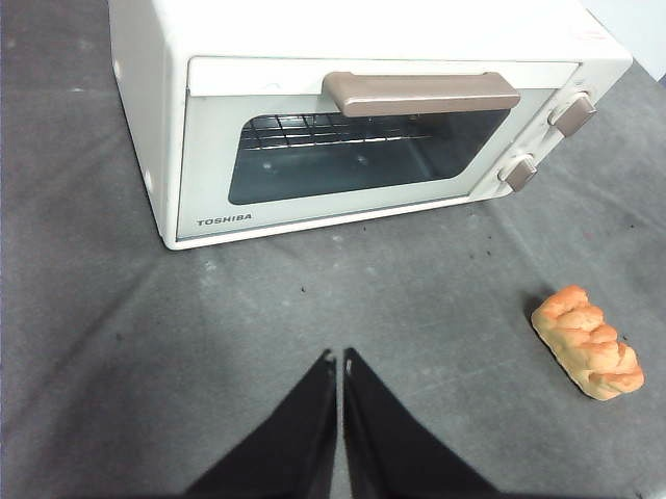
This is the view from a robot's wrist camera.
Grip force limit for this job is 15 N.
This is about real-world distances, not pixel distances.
Input: Distance of the spot at pixel 559,134 relative to the spot at pixel 501,467? Reply in plain English.
Output: It comes to 0.300 meters.
Input: Work out how far the oven @ 354,113 is from the camera's viewpoint. Reply in plain English.
Output: The oven @ 354,113 sits about 0.262 meters away.
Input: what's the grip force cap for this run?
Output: The grip force limit is 15 N.
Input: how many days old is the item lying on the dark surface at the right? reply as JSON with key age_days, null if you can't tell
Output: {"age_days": null}
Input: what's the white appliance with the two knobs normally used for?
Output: It's normally used for toasting or heating food.
Input: Taking depth into account, what's the distance between the spot at pixel 318,135 and the oven @ 354,113? Reply in plain English.
Output: It's about 0.213 meters.
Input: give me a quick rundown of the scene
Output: A white Toshiba toaster oven with a brownish handle and two knobs sits on a dark grey surface, with its door closed. A golden-brown braided bread piece lies to the right in front of it. Dark gripper fingers show at the bottom edge.
